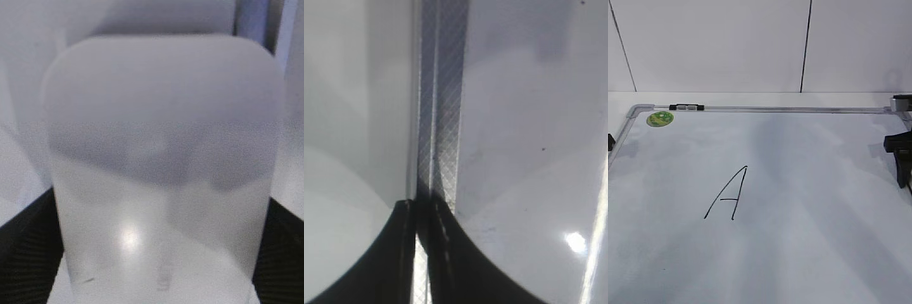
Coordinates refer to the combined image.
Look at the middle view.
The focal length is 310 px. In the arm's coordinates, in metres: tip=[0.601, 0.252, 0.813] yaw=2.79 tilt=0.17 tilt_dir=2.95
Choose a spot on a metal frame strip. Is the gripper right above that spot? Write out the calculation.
Metal frame strip: pixel (442, 127)
Spot straight below the gripper: (420, 224)
Error right in the picture: about 0.007 m
Error up in the picture: about 0.042 m
Picture right, in the arm's axes = (cos(yaw), sin(yaw)) = (cos(2.79), sin(2.79)) = (-0.939, 0.344)
Picture up, in the arm's axes = (-sin(yaw), cos(yaw)) = (-0.344, -0.939)
Move = error right * picture right + error up * picture up = 0.007 * (-0.939, 0.344) + 0.042 * (-0.344, -0.939) = (-0.021, -0.037) m
Target = tip + move = (0.601, 0.252) + (-0.021, -0.037) = (0.580, 0.215) m
Distance to move = sqrt((-0.021)^2 + (-0.037)^2) = 0.043 m
Lined up (within 0.02 m)? 0.043 >= 0.02, so no
